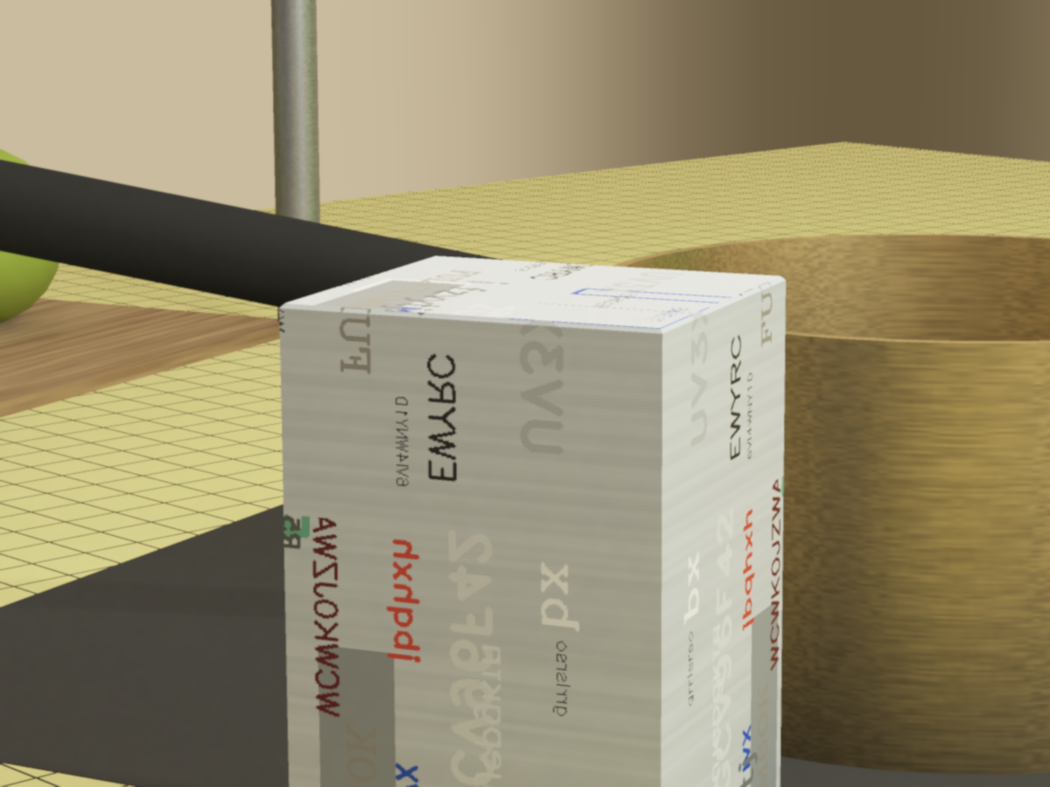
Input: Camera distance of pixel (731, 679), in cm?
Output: 56.0 cm
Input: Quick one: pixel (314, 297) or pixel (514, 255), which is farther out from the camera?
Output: Pixel (514, 255)
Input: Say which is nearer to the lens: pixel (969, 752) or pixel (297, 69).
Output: Pixel (969, 752)
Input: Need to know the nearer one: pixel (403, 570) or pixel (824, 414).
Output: Pixel (403, 570)
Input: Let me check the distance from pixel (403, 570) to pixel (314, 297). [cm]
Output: 5.2 cm
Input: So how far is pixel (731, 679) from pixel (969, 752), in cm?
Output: 11.4 cm
